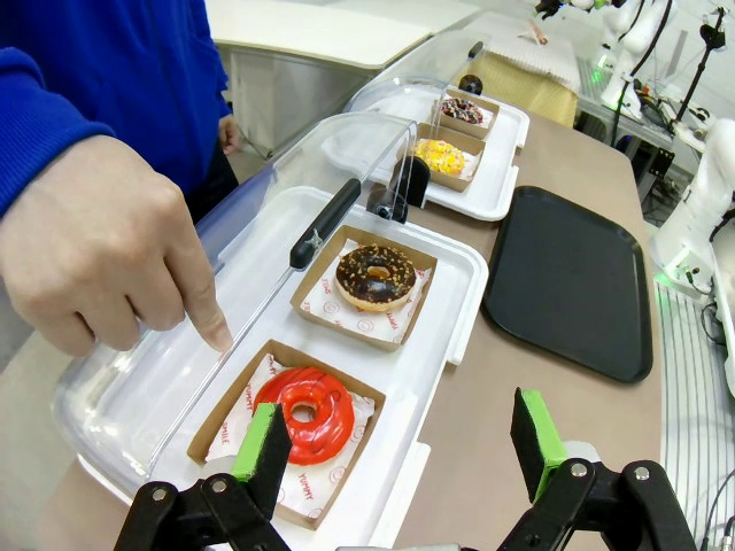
* **camera-to-red donut at pixel (306, 411) distance (cm):** 37.5
* **viewer distance to the black tray at pixel (570, 281) (cm):** 56.4
* **pixel (353, 15) camera distance (cm):** 138.5
* **depth reading for pixel (424, 57) (cm):** 64.9
* **pixel (502, 70) range from camera (cm):** 157.9
* **camera range to pixel (604, 373) (cm):** 46.1
* **pixel (542, 175) distance from lens (cm):** 74.7
